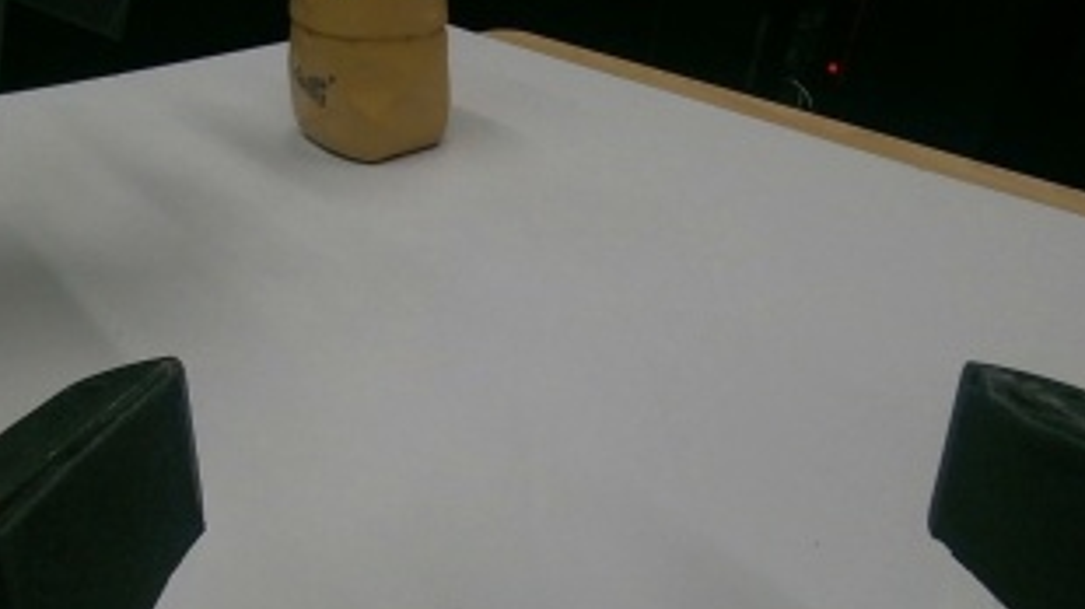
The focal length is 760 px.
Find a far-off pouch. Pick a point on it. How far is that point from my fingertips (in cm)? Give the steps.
Where the fingertips would meet: pixel (562, 410), depth ≈ 11.2 cm
Far-off pouch: pixel (369, 61), depth ≈ 34.2 cm
Forward = object depth - fingertip depth = 34.2 - 11.2 = 23.0 cm
Right of the fingertips ≈ -6.9 cm
Down from the fingertips ≈ -14.4 cm
Distance = sqrt(forward^2 + right^2 + down^2) = sqrt(23.0^2 + (-6.9)^2 + (-14.4)^2) = 28.0 cm
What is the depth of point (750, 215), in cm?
33.7
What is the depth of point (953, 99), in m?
1.460
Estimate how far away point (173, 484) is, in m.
0.082
